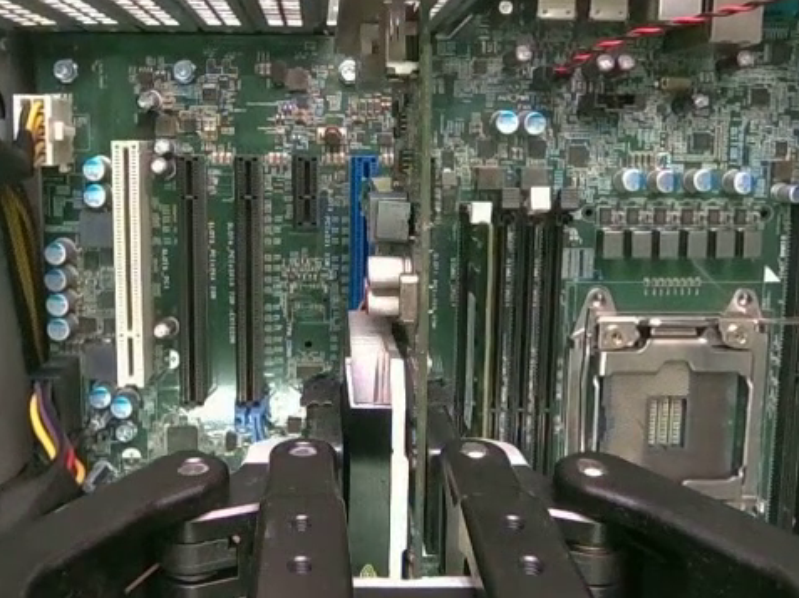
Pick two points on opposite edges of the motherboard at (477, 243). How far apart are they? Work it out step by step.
Actual size ≈ 27.4 cm
Edges: (46, 234), (790, 251)
Size in the image = √((790 − 46)² + (251 − 234)²) = 744 px
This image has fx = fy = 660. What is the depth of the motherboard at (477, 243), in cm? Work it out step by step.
Distance = focal length × actual size / size in the image = 660 × 27.4 / 744 = 24.3 cm
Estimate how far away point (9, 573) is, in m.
0.08
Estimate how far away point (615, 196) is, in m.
0.24
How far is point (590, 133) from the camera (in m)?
0.24
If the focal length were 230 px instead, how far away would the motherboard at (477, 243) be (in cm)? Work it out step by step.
Distance = focal length × actual size / size in the image = 230 × 27.4 / 744 = 8.5 cm
